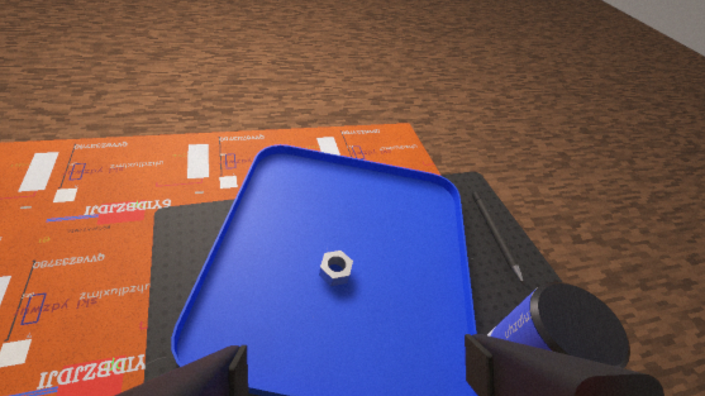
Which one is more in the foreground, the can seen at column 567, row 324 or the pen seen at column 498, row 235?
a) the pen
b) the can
b) the can
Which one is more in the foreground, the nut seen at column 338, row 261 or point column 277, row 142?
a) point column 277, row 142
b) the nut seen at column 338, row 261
b) the nut seen at column 338, row 261
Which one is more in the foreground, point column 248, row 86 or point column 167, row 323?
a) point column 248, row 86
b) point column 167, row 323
b) point column 167, row 323
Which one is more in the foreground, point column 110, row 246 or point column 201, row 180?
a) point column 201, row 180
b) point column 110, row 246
b) point column 110, row 246
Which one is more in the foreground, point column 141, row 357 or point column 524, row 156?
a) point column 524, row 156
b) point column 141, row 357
b) point column 141, row 357
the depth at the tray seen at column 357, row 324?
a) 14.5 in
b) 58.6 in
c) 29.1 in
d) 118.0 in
a) 14.5 in
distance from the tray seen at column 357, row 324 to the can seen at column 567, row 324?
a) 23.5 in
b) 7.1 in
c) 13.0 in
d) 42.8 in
b) 7.1 in
